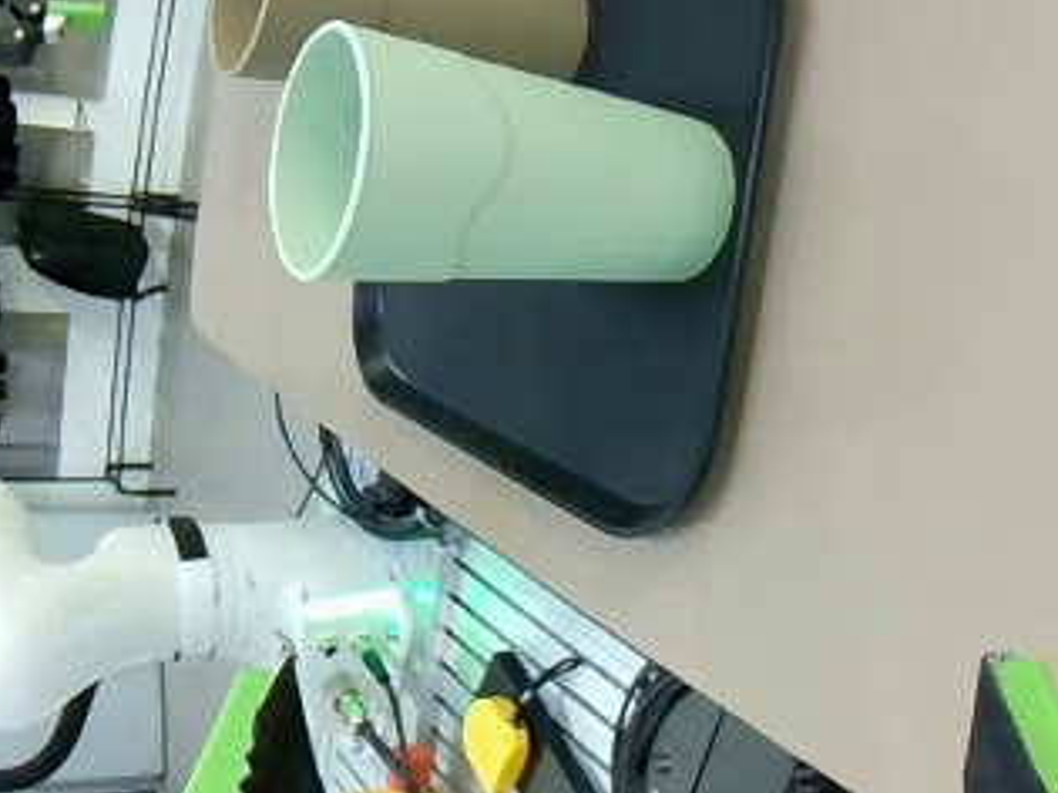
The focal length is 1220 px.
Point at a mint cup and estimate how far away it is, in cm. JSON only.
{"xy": [428, 162], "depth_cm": 37.7}
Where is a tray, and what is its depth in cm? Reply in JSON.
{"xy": [579, 388], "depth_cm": 54.8}
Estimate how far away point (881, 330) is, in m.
0.404
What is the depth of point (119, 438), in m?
4.245
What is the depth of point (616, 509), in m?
0.505
